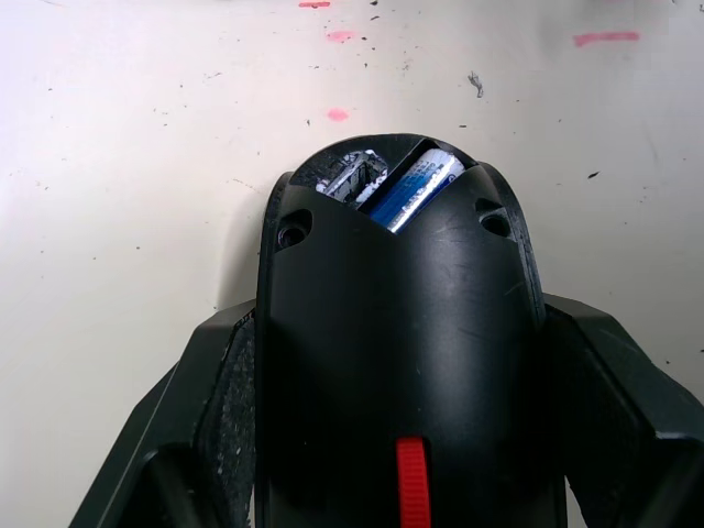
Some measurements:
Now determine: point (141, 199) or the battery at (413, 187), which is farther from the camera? Point (141, 199) is deeper.
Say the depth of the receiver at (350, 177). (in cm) 9.8 cm.
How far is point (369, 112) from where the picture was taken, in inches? Looks like 5.4 in.
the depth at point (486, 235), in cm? I'd say 8.9 cm.
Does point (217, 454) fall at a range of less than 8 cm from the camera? Yes
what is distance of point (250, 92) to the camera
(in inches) About 5.6 in from the camera.
